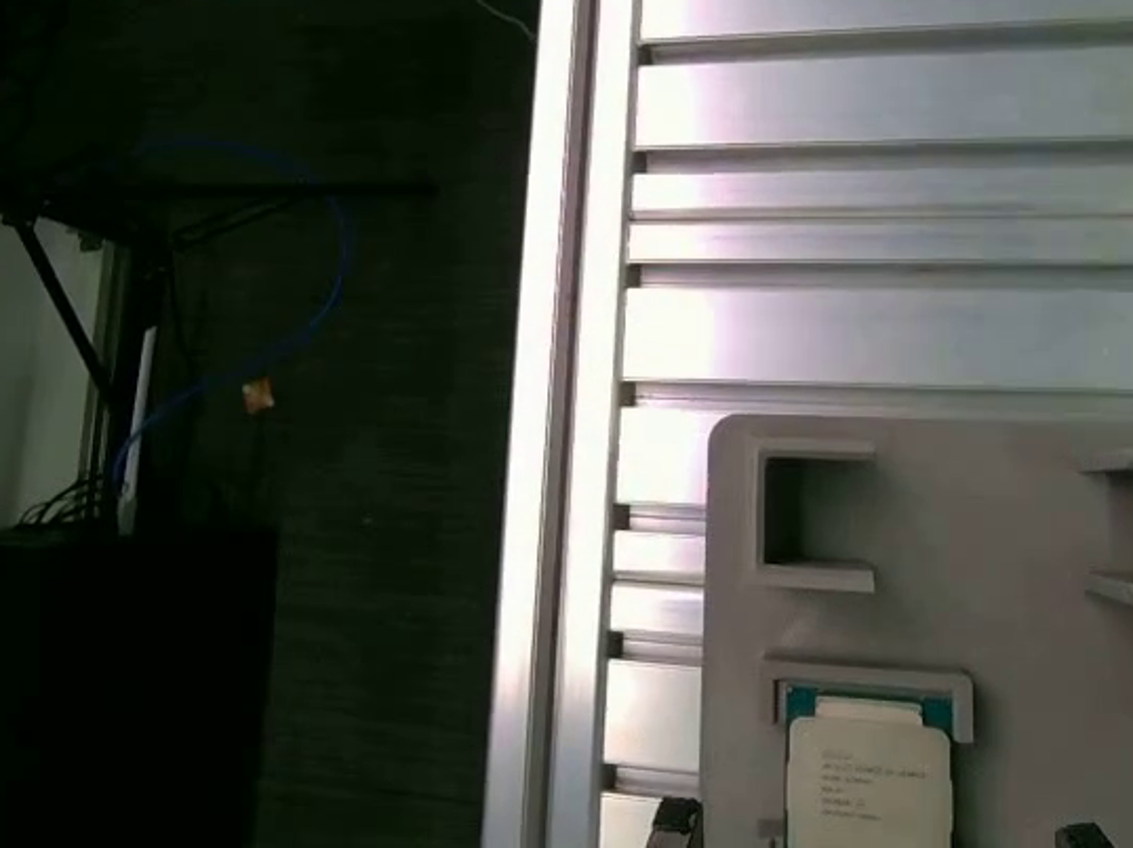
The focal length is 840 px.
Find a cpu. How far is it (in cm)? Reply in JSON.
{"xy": [872, 777], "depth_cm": 23.7}
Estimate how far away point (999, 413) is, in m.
0.250
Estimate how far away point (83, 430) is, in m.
1.032
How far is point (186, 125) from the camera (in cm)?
115.6
